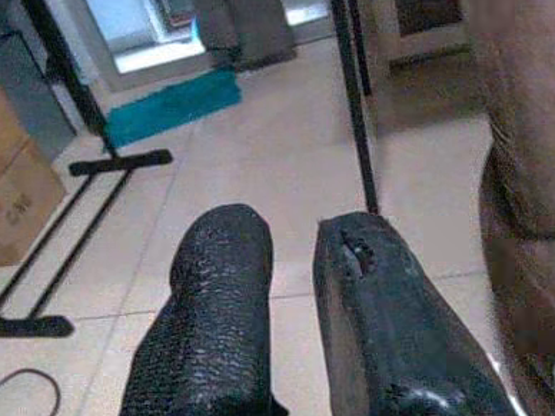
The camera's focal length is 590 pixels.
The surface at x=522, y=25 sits 0.53 meters from the camera.
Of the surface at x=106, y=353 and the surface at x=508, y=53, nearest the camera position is the surface at x=508, y=53.
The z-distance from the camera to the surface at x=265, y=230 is 0.09 meters.
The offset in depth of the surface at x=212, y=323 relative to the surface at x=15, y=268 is -1.37 meters.
